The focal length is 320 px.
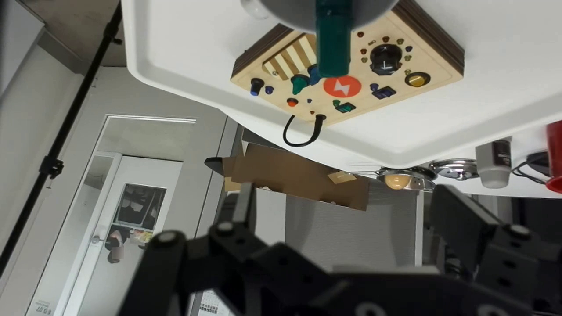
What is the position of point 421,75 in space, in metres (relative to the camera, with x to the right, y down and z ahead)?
(0.133, -0.078, 0.303)

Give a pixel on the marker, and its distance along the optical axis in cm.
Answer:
(333, 48), 19.4 cm

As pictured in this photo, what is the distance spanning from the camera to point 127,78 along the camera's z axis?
6.052 ft

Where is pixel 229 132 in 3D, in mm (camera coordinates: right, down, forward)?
(-269, -137, 1708)

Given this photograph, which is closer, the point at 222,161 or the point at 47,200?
the point at 222,161

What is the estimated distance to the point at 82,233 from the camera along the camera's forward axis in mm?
3274

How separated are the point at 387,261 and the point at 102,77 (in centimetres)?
185.3

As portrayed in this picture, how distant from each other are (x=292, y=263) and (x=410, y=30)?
0.23 metres

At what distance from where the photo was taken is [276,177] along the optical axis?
99.1 centimetres

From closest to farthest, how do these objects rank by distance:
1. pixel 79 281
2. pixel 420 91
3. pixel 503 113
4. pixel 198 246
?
pixel 198 246 → pixel 420 91 → pixel 503 113 → pixel 79 281

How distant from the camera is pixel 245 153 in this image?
3.289 feet

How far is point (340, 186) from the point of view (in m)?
1.00

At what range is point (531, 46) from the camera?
0.946 feet

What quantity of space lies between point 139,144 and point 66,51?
4.381ft

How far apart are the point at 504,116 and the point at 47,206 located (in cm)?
206.9

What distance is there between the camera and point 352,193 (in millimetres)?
1005

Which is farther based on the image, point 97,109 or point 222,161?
point 97,109

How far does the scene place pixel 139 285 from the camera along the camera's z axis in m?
0.09
